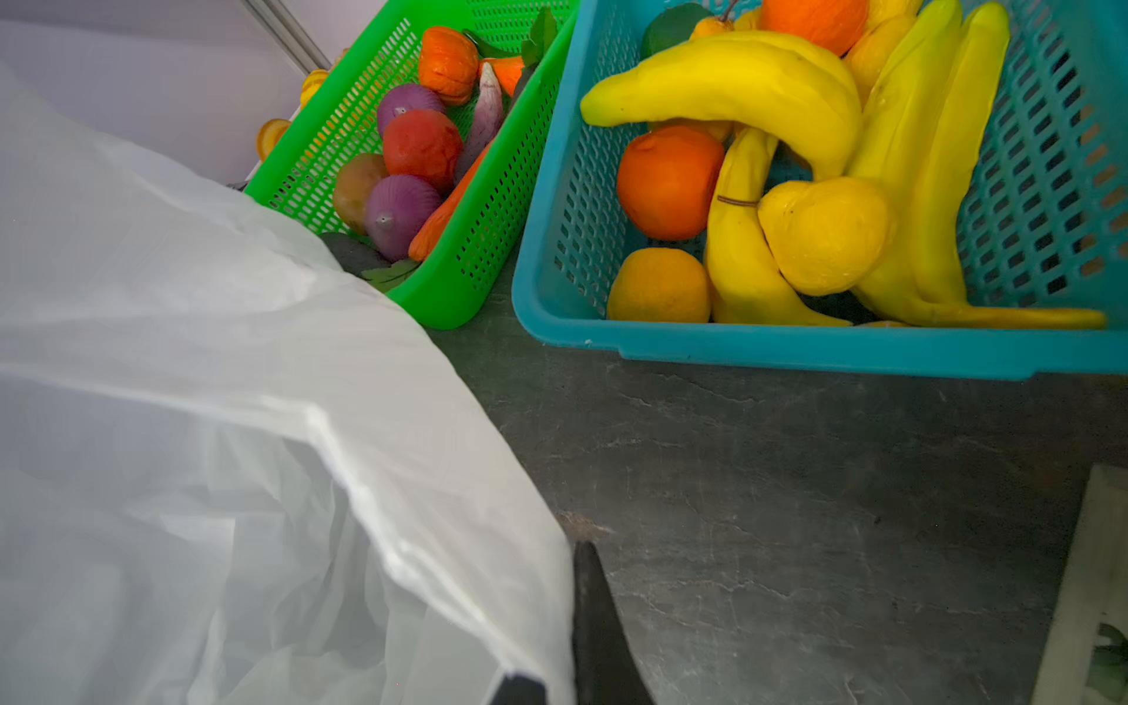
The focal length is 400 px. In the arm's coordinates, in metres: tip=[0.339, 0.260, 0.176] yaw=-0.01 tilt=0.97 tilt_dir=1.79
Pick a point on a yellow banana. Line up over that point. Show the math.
Yellow banana: at (732, 80)
Where the gripper would land: (656, 557)
Error right in the picture ≈ 0.075 m
Error up in the picture ≈ 0.196 m
Picture right, in the arm's axes = (cos(yaw), sin(yaw)) = (cos(-0.01), sin(-0.01)) = (1.000, -0.010)
Picture up, in the arm's axes = (-sin(yaw), cos(yaw)) = (0.010, 1.000)
Move = error right × picture right + error up × picture up = 0.075 × (1.000, -0.010) + 0.196 × (0.010, 1.000) = (0.077, 0.195) m
Target = tip + move = (0.339, 0.260) + (0.077, 0.195) = (0.416, 0.455) m
Distance to move = √(0.077² + 0.195²) = 0.210 m
Lined up before moving (within 0.02 m)? 0.210 ≥ 0.02, so no
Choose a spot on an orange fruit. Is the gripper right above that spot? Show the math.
Orange fruit: at (668, 183)
Where the gripper would land: (656, 557)
Error right in the picture ≈ 0.039 m
Error up in the picture ≈ 0.200 m
Picture right, in the arm's axes = (cos(yaw), sin(yaw)) = (cos(-0.01), sin(-0.01)) = (1.000, -0.010)
Picture up, in the arm's axes = (-sin(yaw), cos(yaw)) = (0.010, 1.000)
Move = error right × picture right + error up × picture up = 0.039 × (1.000, -0.010) + 0.200 × (0.010, 1.000) = (0.041, 0.200) m
Target = tip + move = (0.339, 0.260) + (0.041, 0.200) = (0.380, 0.460) m
Distance to move = √(0.041² + 0.200²) = 0.204 m
Lined up (within 0.02 m)? 0.204 ≥ 0.02, so no
